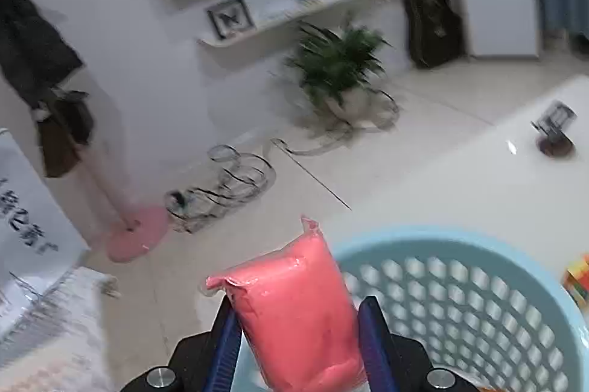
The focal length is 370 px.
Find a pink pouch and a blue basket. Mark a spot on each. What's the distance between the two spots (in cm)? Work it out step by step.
Pink pouch: pixel (297, 309), depth ≈ 11.2 cm
Blue basket: pixel (514, 272), depth ≈ 25.9 cm
Difference in the image plane ≈ 17.1 cm
Depth difference = 25.9 - 11.2 = 14.7 cm
Distance = √(difference in the image plane² + depth difference²) = √(17.1² + 14.7²) = 22.5 cm
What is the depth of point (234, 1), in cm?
154.8
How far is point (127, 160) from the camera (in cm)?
172.8
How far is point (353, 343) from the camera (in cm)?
11.7
